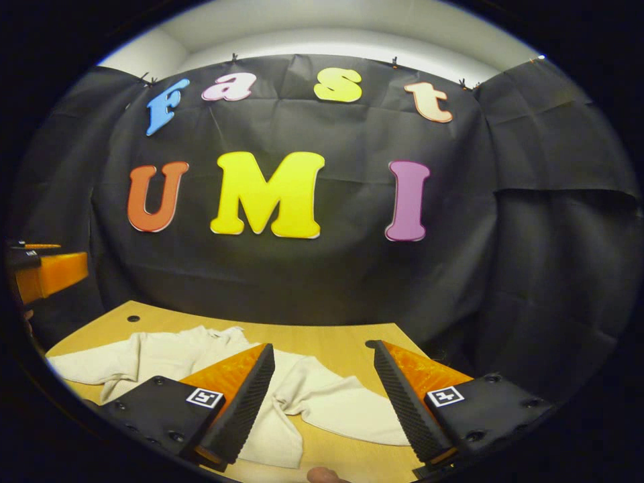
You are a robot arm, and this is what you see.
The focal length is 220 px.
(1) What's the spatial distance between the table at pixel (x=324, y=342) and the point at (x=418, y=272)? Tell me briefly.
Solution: About 42.9 centimetres apart.
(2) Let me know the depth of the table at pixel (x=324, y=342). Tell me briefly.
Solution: I'd estimate 60.2 centimetres.
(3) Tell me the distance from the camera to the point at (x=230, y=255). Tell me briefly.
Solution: Roughly 66.7 centimetres.
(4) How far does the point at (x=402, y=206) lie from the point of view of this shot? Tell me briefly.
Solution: Depth: 69.0 centimetres.
